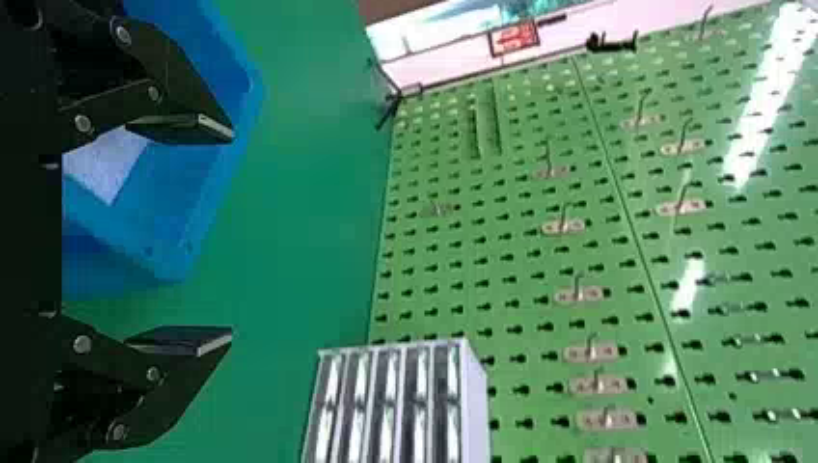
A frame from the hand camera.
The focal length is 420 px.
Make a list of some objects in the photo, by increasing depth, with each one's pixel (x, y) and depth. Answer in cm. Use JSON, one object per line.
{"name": "blue plastic bin", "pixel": [157, 224], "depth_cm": 30.7}
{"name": "metal pegboard hook", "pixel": [606, 419], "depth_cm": 57.7}
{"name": "metal pegboard hook", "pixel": [597, 384], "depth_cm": 60.8}
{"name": "green pegboard panel", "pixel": [624, 244], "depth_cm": 73.7}
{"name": "metal pegboard hook", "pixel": [564, 224], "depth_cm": 78.9}
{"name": "metal pegboard hook", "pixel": [550, 170], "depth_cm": 88.2}

